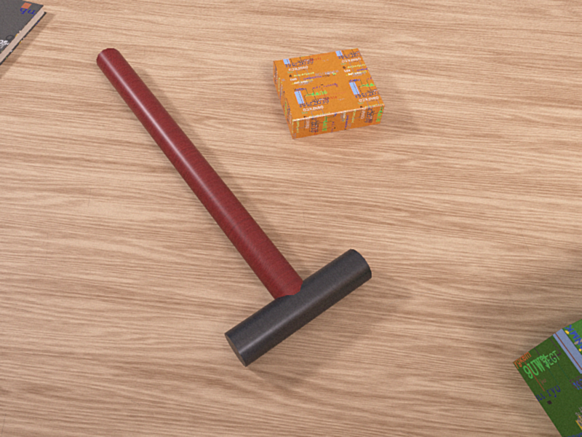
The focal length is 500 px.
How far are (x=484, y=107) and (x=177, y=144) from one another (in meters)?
0.289

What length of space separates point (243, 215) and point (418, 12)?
331 millimetres

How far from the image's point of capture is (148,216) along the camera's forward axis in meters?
0.403

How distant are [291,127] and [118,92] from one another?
0.162 m

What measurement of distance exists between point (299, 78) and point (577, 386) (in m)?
0.320

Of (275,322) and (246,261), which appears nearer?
(275,322)

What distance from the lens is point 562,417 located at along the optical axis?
31.6cm

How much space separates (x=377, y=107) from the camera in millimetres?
440

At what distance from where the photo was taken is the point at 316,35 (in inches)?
20.58

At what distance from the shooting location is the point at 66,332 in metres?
0.352

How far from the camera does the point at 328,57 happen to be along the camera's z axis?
46.8cm

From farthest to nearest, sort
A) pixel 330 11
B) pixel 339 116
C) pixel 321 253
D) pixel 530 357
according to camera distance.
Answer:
1. pixel 330 11
2. pixel 339 116
3. pixel 321 253
4. pixel 530 357

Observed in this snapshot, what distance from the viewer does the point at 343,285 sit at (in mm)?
351

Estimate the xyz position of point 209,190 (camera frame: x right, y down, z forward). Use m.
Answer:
(-0.064, -0.022, 0.388)

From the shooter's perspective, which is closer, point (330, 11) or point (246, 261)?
point (246, 261)

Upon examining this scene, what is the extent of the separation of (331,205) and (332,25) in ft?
0.749

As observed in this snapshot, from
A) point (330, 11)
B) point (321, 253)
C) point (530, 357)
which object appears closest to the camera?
point (530, 357)

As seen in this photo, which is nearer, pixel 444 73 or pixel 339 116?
pixel 339 116

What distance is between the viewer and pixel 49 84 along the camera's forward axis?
477 millimetres

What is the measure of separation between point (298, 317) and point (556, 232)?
0.227 meters

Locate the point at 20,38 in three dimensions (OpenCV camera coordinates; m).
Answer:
(-0.274, -0.182, 0.506)

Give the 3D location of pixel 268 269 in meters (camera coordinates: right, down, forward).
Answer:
(-0.016, 0.036, 0.355)

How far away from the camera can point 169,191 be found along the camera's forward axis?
0.416m
